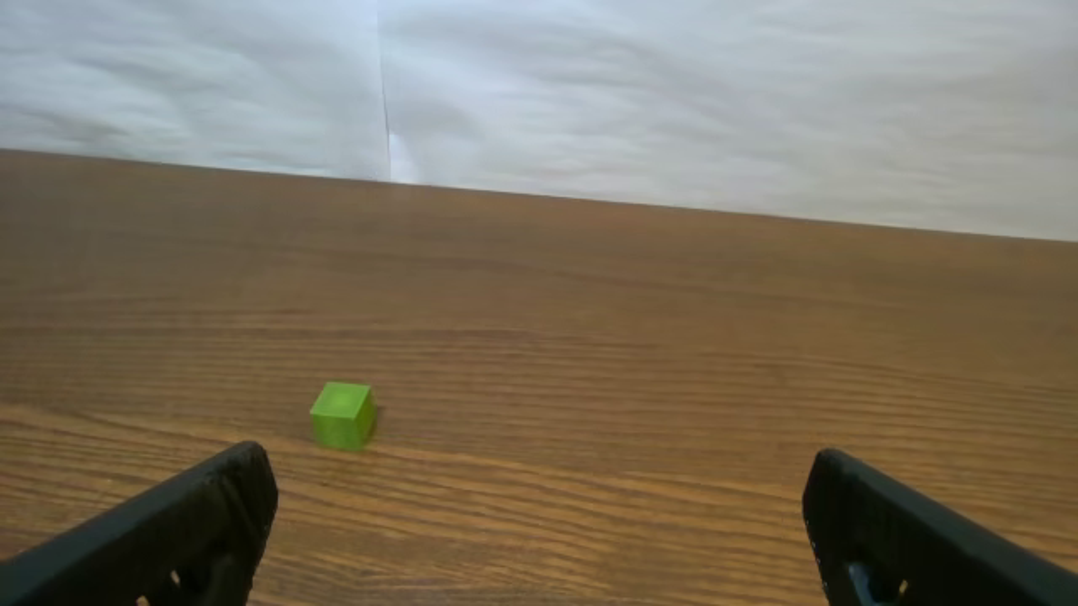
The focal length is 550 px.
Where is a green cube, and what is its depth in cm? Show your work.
Pixel: (342, 411)
Opposite edges: (310, 411), (374, 419)
Size in pixels = sqrt((374 - 310)^2 + (419 - 411)^2) = 64 px
Actual size: about 3.5 cm
Distance = focal length * actual size / size in pixels = 550 * 3.5 / 64 = 30.1 cm
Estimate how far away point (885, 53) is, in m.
0.520
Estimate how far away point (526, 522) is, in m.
0.281
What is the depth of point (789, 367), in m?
0.397
